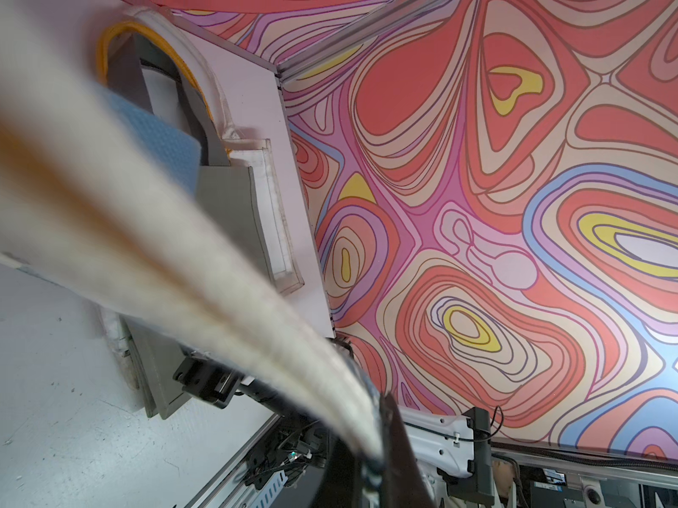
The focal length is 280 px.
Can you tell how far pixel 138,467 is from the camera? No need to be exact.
41 cm
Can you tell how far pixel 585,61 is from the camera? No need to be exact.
49 cm
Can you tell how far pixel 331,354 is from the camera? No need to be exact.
7 cm
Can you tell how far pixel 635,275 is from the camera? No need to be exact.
50 cm
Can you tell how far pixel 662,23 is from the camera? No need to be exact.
43 cm
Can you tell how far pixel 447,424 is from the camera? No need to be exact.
39 cm
